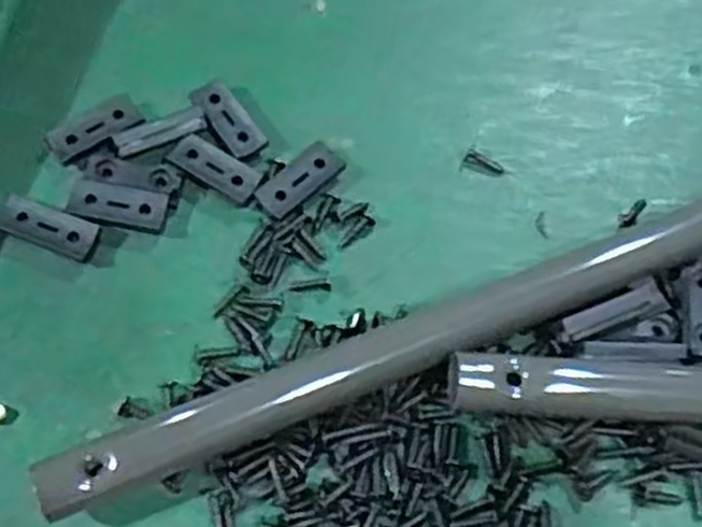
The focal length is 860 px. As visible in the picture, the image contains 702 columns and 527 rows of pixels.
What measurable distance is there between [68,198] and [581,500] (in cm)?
20.9

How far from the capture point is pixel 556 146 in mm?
345

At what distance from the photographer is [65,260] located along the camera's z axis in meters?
0.302

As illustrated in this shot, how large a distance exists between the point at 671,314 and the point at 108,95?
0.224 metres

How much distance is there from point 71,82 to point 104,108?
2.3 cm

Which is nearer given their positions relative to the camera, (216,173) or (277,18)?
(216,173)

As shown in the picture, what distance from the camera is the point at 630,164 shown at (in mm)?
344

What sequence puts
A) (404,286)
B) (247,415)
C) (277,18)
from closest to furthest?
(247,415), (404,286), (277,18)

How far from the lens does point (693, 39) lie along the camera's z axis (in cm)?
37.1

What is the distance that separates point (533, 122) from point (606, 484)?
0.144m

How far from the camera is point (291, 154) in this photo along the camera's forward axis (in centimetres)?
32.8

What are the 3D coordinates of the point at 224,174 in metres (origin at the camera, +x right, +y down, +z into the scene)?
(-0.047, -0.033, 0.318)

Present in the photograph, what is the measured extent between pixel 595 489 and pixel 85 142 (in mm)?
219

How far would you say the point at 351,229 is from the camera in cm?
32.1

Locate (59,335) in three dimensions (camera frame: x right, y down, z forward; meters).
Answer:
(-0.101, 0.025, 0.294)

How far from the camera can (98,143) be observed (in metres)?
0.318

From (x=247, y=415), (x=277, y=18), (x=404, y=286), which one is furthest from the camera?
(x=277, y=18)

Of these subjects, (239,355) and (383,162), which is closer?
(239,355)

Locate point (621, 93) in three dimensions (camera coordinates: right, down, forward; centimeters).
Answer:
(11.2, -7.0, 35.9)

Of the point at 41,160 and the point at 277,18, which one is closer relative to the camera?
the point at 41,160

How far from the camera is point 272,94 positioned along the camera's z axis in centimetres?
34.0

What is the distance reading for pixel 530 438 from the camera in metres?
0.297

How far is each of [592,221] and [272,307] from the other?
0.127 m
